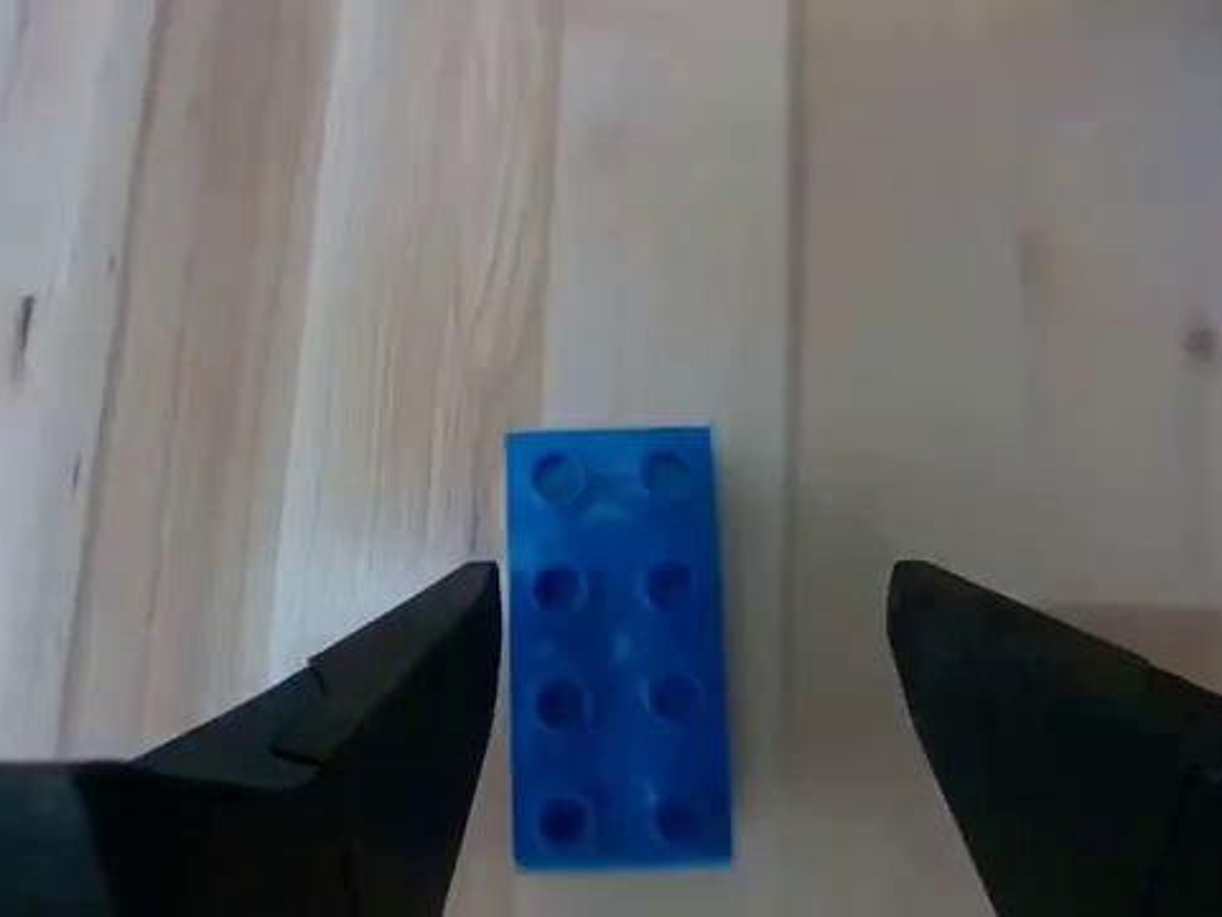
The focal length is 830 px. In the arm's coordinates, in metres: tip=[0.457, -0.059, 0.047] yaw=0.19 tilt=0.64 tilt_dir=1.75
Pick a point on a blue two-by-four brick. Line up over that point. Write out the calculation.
Blue two-by-four brick: pixel (614, 650)
Going straight down, the gripper lands at: (684, 619)
Offset right in the image ≈ -0.011 m
Offset up in the image ≈ -0.004 m
Image right, in the arm's axes = (cos(yaw), sin(yaw)) = (cos(0.19), sin(0.19)) = (0.982, 0.189)
Image up, in the arm's axes = (-sin(yaw), cos(yaw)) = (-0.189, 0.982)
Move = offset right · image right + offset up · image up = -0.011 · (0.982, 0.189) + (-0.004) · (-0.189, 0.982) = (-0.010, -0.006) m
Target = tip + move = (0.457, -0.059) + (-0.010, -0.006) = (0.447, -0.065) m
Length of the move = √((-0.010)² + (-0.006)²) = 0.012 m
Lined up before moving (within 0.02 m)? 0.012 < 0.02, so yes
